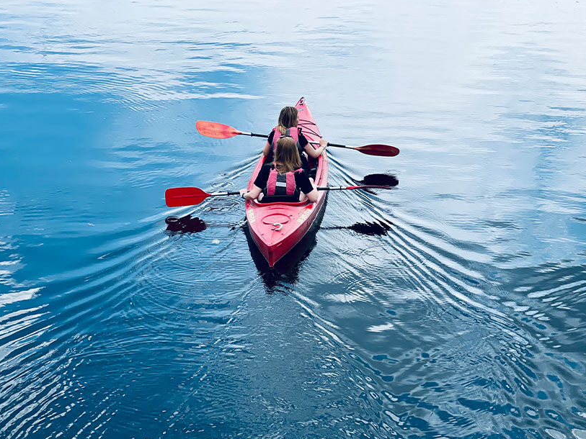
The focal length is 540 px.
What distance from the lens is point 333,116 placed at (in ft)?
48.1

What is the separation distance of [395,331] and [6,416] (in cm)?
400

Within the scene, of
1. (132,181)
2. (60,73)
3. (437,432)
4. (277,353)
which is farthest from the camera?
(60,73)

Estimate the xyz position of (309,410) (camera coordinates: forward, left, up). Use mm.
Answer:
(5059, -155, -1790)

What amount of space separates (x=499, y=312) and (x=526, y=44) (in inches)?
740

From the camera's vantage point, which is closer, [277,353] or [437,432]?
[437,432]

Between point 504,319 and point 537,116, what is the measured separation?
10105 millimetres

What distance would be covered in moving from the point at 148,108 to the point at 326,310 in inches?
400

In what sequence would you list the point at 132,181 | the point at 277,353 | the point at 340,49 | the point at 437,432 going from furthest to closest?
1. the point at 340,49
2. the point at 132,181
3. the point at 277,353
4. the point at 437,432

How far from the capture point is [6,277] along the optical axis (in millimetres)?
7248

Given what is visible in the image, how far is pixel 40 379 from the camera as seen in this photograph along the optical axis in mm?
5333

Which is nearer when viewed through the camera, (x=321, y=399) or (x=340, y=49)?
(x=321, y=399)

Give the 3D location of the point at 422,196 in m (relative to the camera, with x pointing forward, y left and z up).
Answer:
(10.15, -2.43, 0.44)

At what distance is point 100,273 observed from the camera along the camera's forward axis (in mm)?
7202

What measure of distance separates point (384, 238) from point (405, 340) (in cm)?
249

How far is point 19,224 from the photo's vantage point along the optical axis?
8.79 m

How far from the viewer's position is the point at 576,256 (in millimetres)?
7981

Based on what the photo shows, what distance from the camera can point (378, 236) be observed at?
841cm

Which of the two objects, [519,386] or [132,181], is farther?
[132,181]

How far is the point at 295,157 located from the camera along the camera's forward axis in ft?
27.0

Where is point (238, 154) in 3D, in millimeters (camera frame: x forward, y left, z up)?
(12243, 1231, 1466)

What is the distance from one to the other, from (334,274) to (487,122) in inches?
352

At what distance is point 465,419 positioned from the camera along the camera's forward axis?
5.00 meters
